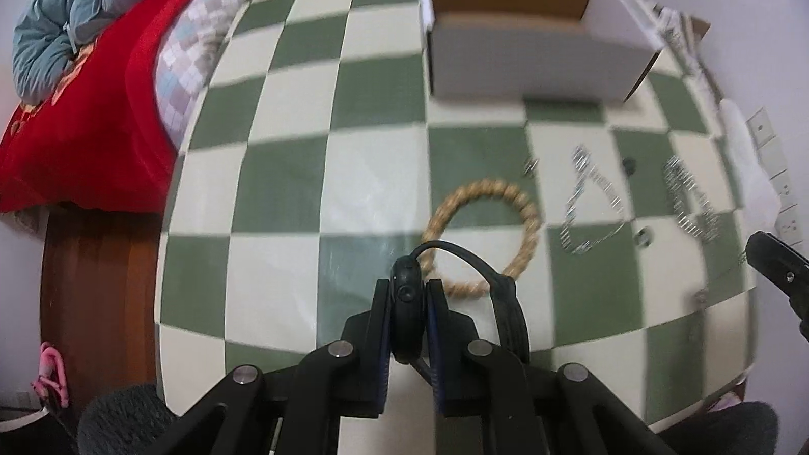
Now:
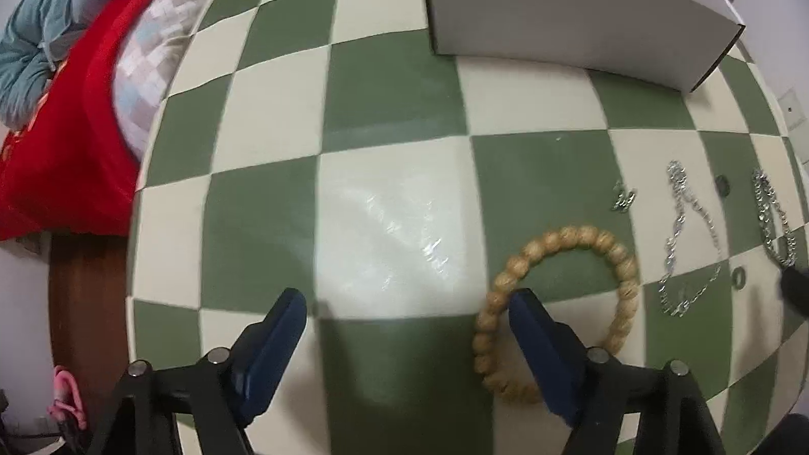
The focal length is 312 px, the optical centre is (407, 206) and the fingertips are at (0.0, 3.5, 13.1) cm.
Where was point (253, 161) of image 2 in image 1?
[280, 135]
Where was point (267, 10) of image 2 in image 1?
[291, 28]
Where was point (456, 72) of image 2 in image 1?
[424, 83]
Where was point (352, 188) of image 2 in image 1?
[348, 155]
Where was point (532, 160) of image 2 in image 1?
[467, 141]
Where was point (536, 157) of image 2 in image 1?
[470, 139]
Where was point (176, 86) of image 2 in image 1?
[215, 79]
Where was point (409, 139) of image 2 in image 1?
[388, 125]
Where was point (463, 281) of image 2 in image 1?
[414, 212]
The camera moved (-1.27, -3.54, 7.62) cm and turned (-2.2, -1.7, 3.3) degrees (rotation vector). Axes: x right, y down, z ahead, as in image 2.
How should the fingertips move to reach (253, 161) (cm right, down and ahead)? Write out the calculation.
Same point in image 1: (280, 135)
Lens distortion: small
With the camera's turn undone = (280, 135) rotated by (2.2, 1.7, -3.3) degrees = (285, 130)
Disparity in x = 285 - 253 = 32 px
Pixels from centre = 285 - 407 = -122 px
Depth = (focal length * move right - pixels from centre * move ahead) / disparity = (312 * (-1.27) - (-122) * 7.62) / 32 = (-396.24 - (-929.64)) / 32 = 533.4 / 32 = 16.7 cm
Right of the camera ~ -9.0 cm
Down from the camera ~ -2.6 cm
Offset = (right, down, depth) - fingertips = (-9.0, -2.6, 16.7) - (0.0, 3.5, 13.1) = (-9.0, -6.1, 3.6) cm
Between the fingers? no
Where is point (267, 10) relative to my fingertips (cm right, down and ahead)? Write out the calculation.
Same point in image 1: (291, 28)
Lens distortion: too large to triangulate
Estimated depth ~ 20.1 cm
Right of the camera ~ -11.5 cm
Down from the camera ~ -16.0 cm
Offset = (right, down, depth) - fingertips = (-11.5, -16.0, 20.1) - (0.0, 3.5, 13.1) = (-11.5, -19.5, 7.0) cm
Between the fingers? no
